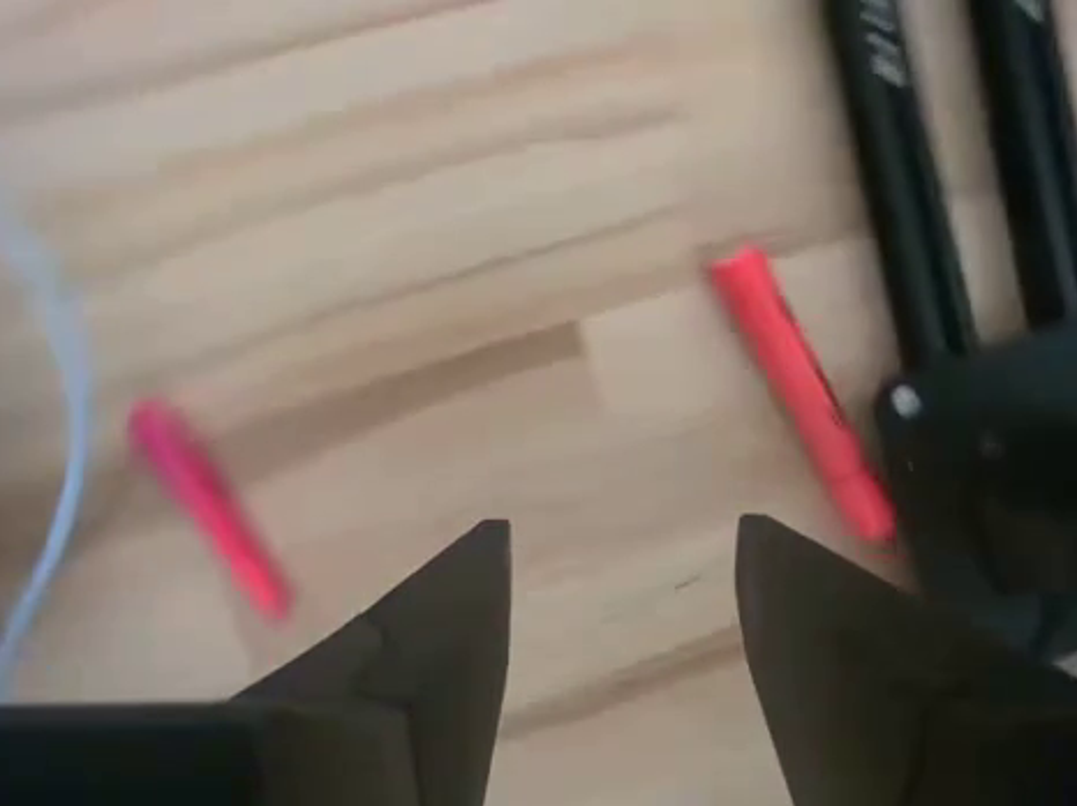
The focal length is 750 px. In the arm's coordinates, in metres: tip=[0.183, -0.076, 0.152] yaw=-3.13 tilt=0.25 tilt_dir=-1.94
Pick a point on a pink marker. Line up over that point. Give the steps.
Pink marker: at (209, 506)
Where the gripper would land: (543, 411)
Offset right in the image ≈ -0.118 m
Offset up in the image ≈ -0.032 m
Image right, in the arm's axes = (cos(yaw), sin(yaw)) = (cos(-3.13), sin(-3.13)) = (-1.000, -0.012)
Image up, in the arm's axes = (-sin(yaw), cos(yaw)) = (0.012, -1.000)
Move = offset right · image right + offset up · image up = -0.118 · (-1.000, -0.012) + (-0.032) · (0.012, -1.000) = (0.118, 0.033) m
Goal = tip + move = (0.183, -0.076) + (0.118, 0.033) = (0.301, -0.043) m
Length of the move = √(0.118² + 0.033²) = 0.123 m
Lined up already (within 0.02 m)? 0.123 ≥ 0.02, so no
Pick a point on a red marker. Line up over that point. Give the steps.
Red marker: at (800, 396)
Where the gripper would land: (543, 411)
Offset right in the image ≈ 0.095 m
Offset up in the image ≈ 0.006 m
Image right, in the arm's axes = (cos(yaw), sin(yaw)) = (cos(-3.13), sin(-3.13)) = (-1.000, -0.012)
Image up, in the arm's axes = (-sin(yaw), cos(yaw)) = (0.012, -1.000)
Move = offset right · image right + offset up · image up = 0.095 · (-1.000, -0.012) + 0.006 · (0.012, -1.000) = (-0.095, -0.007) m
Goal = tip + move = (0.183, -0.076) + (-0.095, -0.007) = (0.088, -0.083) m
Length of the move = √((-0.095)² + (-0.007)²) = 0.095 m
Lined up already (within 0.02 m)? 0.095 ≥ 0.02, so no
